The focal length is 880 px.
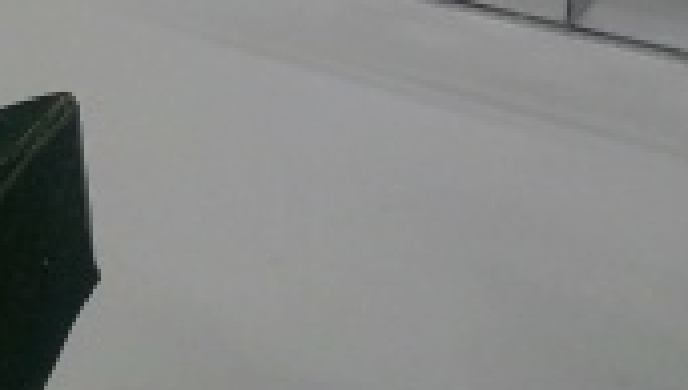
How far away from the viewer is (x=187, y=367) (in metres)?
0.185

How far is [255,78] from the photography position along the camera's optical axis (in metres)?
0.253

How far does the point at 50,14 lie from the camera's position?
0.291 metres

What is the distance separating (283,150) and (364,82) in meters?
0.034

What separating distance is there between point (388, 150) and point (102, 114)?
8.4 centimetres

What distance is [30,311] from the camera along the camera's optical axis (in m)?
0.084

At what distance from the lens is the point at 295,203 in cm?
21.5

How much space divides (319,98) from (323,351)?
0.084 meters

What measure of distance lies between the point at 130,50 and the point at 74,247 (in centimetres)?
18.8

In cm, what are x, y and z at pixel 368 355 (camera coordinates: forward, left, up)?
(18.2, -0.5, -3.2)

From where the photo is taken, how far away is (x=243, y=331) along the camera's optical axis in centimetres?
19.0

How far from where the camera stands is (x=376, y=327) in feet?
0.611

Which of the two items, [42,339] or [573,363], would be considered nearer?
[42,339]

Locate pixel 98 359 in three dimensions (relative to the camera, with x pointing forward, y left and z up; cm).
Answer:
(18.8, 5.2, -3.5)

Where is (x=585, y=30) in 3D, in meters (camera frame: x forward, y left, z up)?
(0.245, -0.068, 0.047)

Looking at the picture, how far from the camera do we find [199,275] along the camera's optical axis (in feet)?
0.663

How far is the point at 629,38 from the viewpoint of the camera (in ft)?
0.784

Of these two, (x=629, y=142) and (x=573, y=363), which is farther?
(x=629, y=142)

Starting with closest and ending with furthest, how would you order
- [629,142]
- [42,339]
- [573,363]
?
1. [42,339]
2. [573,363]
3. [629,142]

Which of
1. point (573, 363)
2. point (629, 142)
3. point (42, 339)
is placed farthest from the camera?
point (629, 142)

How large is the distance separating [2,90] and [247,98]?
0.078 m
